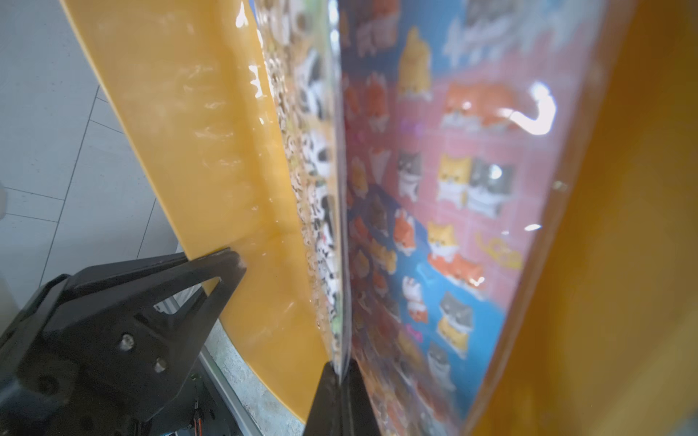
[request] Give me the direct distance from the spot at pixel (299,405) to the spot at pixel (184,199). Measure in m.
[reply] That's roughly 0.141m.
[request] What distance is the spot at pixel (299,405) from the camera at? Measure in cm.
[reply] The depth is 16.1cm.
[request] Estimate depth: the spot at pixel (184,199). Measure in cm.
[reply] The camera is 14.4cm from the spot at pixel (184,199).
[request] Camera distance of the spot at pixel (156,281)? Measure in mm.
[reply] Roughly 132mm from the viewpoint.
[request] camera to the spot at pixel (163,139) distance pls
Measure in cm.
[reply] The depth is 13.2cm.
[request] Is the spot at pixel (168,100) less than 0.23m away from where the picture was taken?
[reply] Yes
